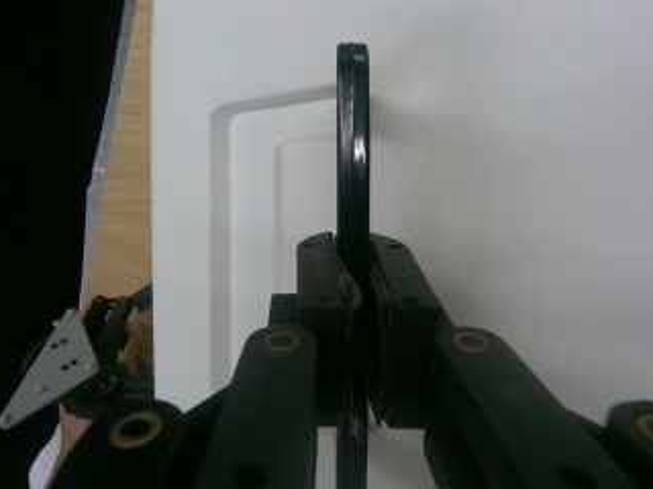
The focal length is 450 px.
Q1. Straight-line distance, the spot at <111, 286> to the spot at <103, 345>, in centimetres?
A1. Approx. 13.6 cm

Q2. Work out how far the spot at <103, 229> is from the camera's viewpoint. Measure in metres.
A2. Approx. 0.515 m

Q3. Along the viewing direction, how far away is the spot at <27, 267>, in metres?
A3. Approx. 0.877 m

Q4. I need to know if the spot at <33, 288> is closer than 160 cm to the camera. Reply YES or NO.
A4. YES

